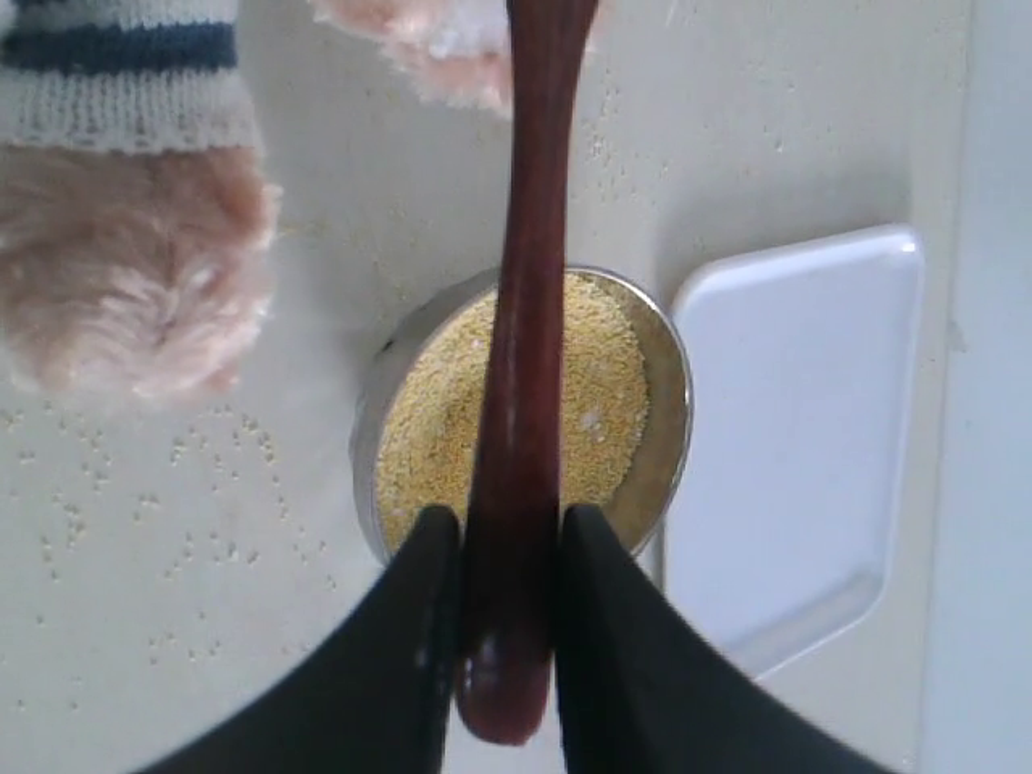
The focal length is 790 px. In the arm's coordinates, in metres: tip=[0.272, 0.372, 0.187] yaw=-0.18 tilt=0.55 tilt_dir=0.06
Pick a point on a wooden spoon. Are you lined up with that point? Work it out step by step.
Wooden spoon: at (513, 499)
Where the gripper would land: (223, 330)
Offset right in the picture: about -0.005 m (measured in the arm's xy plane; from this camera angle, the point appears right of the landing spot)
Offset up in the picture: about 0.014 m (measured in the arm's xy plane; from this camera angle, the point appears below the landing spot)
Picture right, in the arm's axes = (cos(yaw), sin(yaw)) = (cos(-0.18), sin(-0.18)) = (0.984, -0.179)
Picture up, in the arm's axes = (-sin(yaw), cos(yaw)) = (0.179, 0.984)
Move = offset right * picture right + offset up * picture up = -0.005 * (0.984, -0.179) + 0.014 * (0.179, 0.984) = (-0.002, 0.015) m
New position = tip + move = (0.272, 0.372) + (-0.002, 0.015) = (0.270, 0.387) m
Distance to move = sqrt((-0.002)^2 + 0.015^2) = 0.015 m
Lined up (within 0.02 m)? 0.015 < 0.02, so yes
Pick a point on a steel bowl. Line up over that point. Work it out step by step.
Steel bowl: at (639, 503)
Where the gripper would land: (223, 330)
Offset right in the picture: about 0.148 m
Offset up in the picture: about -0.075 m
Picture right, in the arm's axes = (cos(yaw), sin(yaw)) = (cos(-0.18), sin(-0.18)) = (0.984, -0.179)
Picture up, in the arm's axes = (-sin(yaw), cos(yaw)) = (0.179, 0.984)
Move = offset right * picture right + offset up * picture up = 0.148 * (0.984, -0.179) + (-0.075) * (0.179, 0.984) = (0.132, -0.100) m
New position = tip + move = (0.272, 0.372) + (0.132, -0.100) = (0.404, 0.272) m
Distance to move = sqrt(0.132^2 + (-0.100)^2) = 0.166 m
Already lined up (within 0.02 m)? 0.166 >= 0.02, so no
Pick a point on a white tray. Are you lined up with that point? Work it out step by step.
White tray: at (800, 334)
Where the gripper would land: (223, 330)
Offset right in the picture: about 0.306 m
Offset up in the picture: about -0.029 m
Picture right, in the arm's axes = (cos(yaw), sin(yaw)) = (cos(-0.18), sin(-0.18)) = (0.984, -0.179)
Picture up, in the arm's axes = (-sin(yaw), cos(yaw)) = (0.179, 0.984)
Move = offset right * picture right + offset up * picture up = 0.306 * (0.984, -0.179) + (-0.029) * (0.179, 0.984) = (0.296, -0.083) m
New position = tip + move = (0.272, 0.372) + (0.296, -0.083) = (0.568, 0.289) m
Distance to move = sqrt(0.296^2 + (-0.083)^2) = 0.307 m
Lined up (within 0.02 m)? 0.307 >= 0.02, so no
